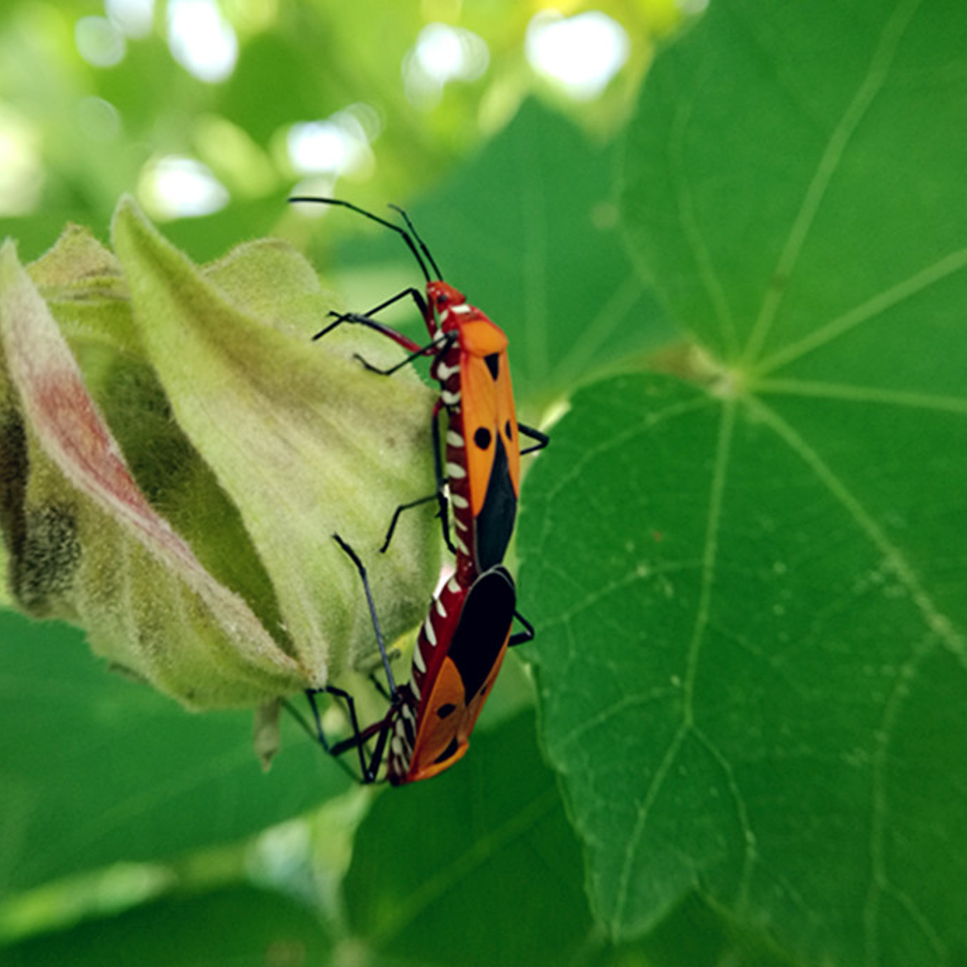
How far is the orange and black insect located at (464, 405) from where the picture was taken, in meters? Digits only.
0.08

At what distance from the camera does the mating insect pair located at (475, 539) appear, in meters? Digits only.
0.09

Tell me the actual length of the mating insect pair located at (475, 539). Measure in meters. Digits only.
0.03

